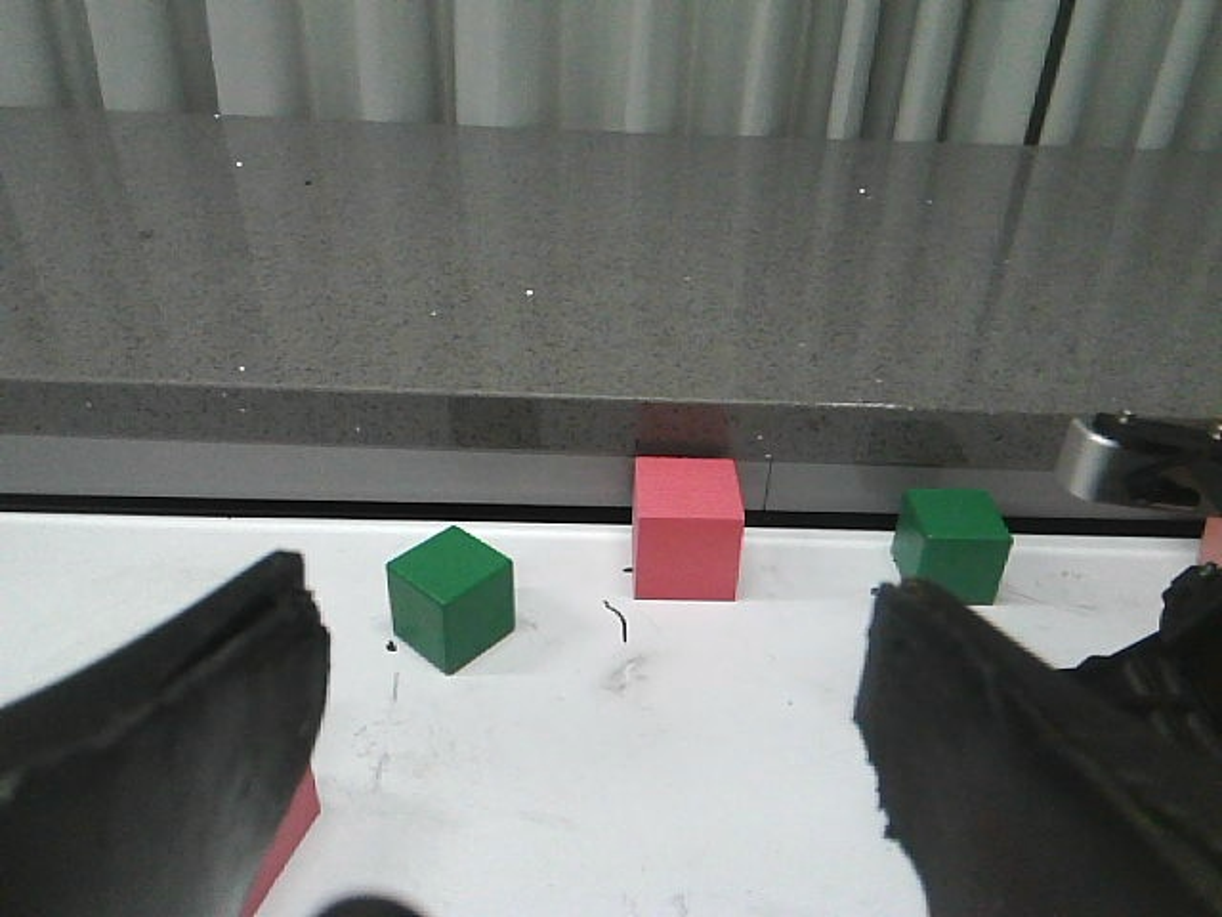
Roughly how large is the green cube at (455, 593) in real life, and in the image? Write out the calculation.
Actual size ≈ 7.1 cm
Opposite edges: (398, 633), (506, 558)
Size in pixels = √((506 − 398)² + (633 − 558)²) = 131 px
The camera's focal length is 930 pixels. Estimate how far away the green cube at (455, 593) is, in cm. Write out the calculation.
Distance from the camera = focal length × actual size ÷ size in pixels = 930 × 7.1 ÷ 131 = 50.4 cm
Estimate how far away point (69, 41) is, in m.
1.091
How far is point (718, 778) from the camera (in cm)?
43.7
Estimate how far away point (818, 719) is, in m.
0.469
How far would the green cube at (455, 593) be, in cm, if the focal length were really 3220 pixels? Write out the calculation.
Distance from the camera = focal length × actual size ÷ size in pixels = 3220 × 7.1 ÷ 131 = 174.5 cm
